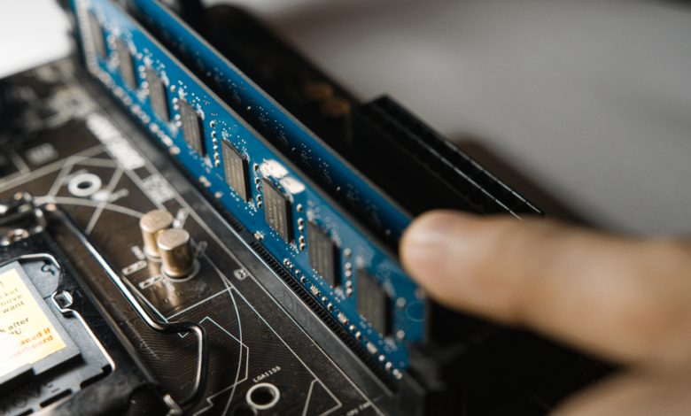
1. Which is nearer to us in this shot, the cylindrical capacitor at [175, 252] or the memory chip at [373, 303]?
memory chip
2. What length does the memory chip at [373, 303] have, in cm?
1.1
